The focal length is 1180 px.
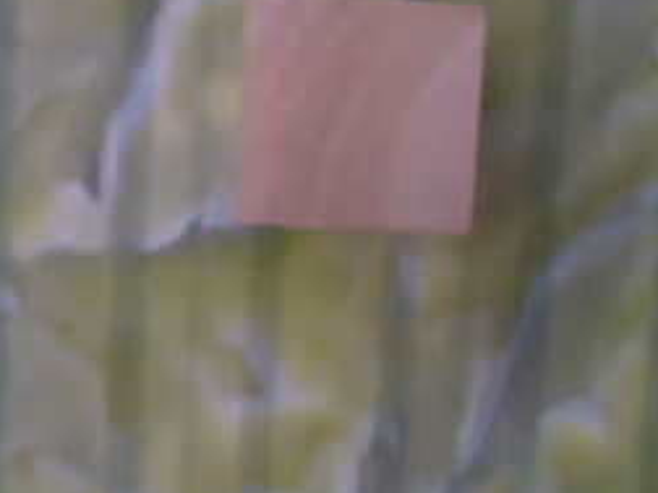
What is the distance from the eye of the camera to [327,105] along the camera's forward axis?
242mm

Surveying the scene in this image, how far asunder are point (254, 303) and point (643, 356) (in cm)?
11.7

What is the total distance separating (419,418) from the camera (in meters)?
0.353

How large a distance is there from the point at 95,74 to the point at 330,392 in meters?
0.116

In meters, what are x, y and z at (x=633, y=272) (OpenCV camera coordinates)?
(0.090, 0.008, 0.352)

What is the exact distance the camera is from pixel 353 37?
0.241m

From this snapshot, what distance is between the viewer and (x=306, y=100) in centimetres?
24.2

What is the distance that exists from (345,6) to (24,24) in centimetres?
13.0

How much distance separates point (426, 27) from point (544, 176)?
0.116 meters

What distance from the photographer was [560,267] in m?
0.350

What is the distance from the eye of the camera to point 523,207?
13.69 inches

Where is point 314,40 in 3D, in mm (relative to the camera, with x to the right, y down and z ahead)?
(-3, -42, 241)

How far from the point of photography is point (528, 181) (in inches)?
13.65

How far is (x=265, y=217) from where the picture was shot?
24.5 centimetres

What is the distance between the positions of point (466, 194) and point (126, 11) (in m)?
0.135

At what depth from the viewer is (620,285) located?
1.154 feet

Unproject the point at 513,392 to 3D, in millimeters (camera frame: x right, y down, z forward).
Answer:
(55, 44, 354)

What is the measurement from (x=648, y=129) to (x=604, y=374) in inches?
2.90
